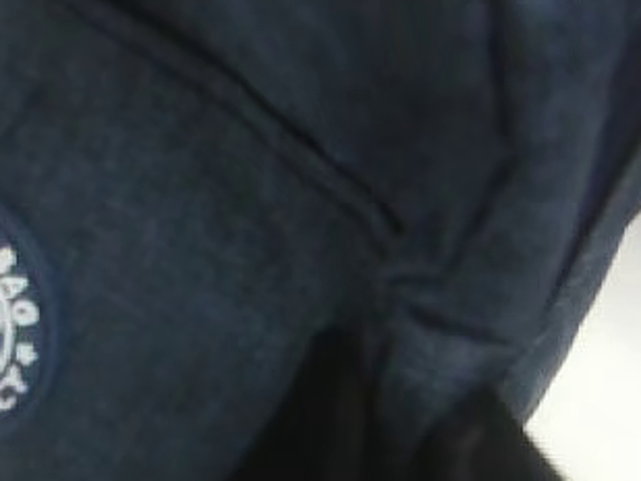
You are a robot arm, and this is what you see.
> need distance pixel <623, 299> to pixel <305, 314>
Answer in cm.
I get 17 cm.
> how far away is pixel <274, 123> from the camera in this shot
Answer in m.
Maybe 0.12 m.
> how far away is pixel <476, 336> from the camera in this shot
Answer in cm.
The depth is 11 cm.
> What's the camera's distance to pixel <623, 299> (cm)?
Pixel <623, 299> sits about 26 cm away.
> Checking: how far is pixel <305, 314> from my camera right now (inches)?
Looks like 5 in.
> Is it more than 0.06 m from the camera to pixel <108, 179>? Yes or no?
Yes.
